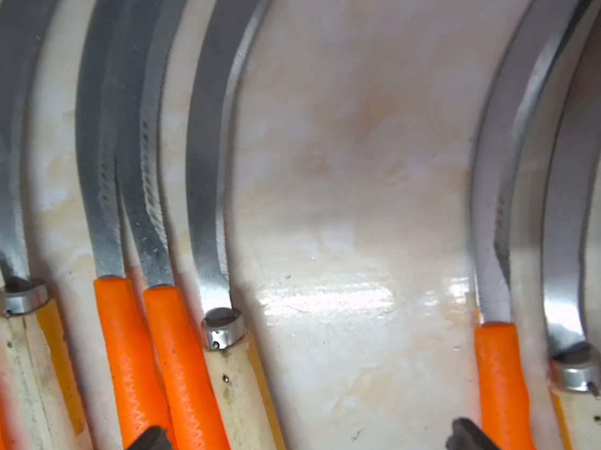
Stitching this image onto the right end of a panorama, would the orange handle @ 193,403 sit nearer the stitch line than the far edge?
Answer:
Yes.
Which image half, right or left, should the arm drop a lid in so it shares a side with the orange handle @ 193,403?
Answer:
Left.
